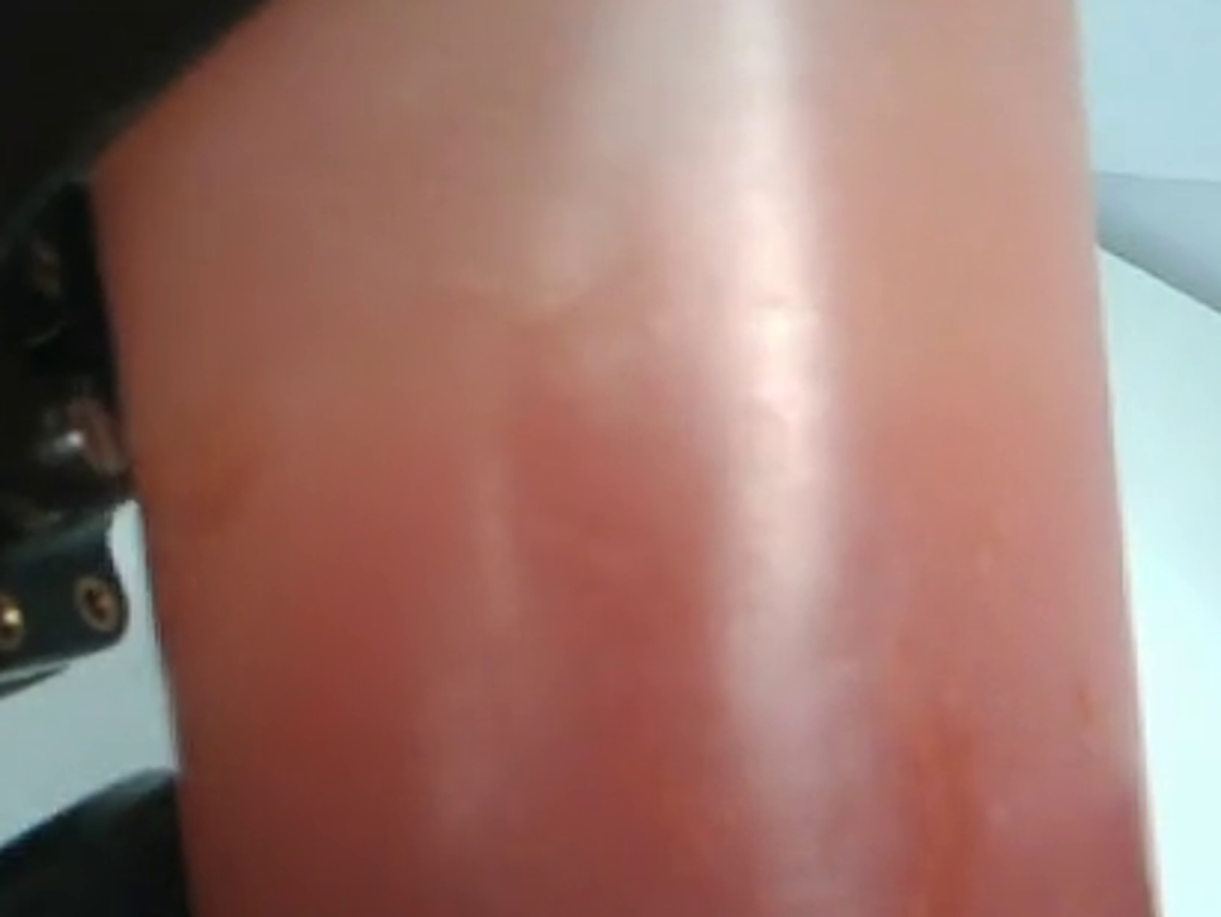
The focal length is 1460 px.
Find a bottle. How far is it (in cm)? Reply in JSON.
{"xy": [603, 278], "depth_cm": 7.6}
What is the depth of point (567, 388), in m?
0.076
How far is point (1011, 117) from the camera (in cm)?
8.5
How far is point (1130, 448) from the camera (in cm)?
39.4
